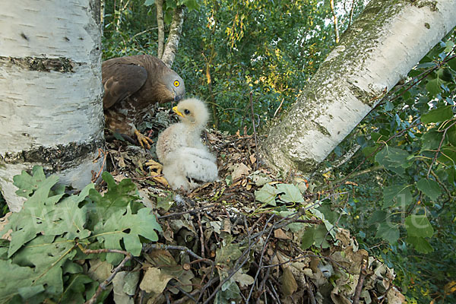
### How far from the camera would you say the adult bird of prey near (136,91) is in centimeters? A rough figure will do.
86

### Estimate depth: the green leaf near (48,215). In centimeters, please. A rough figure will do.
37

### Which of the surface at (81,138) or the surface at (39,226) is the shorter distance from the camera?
surface at (39,226)

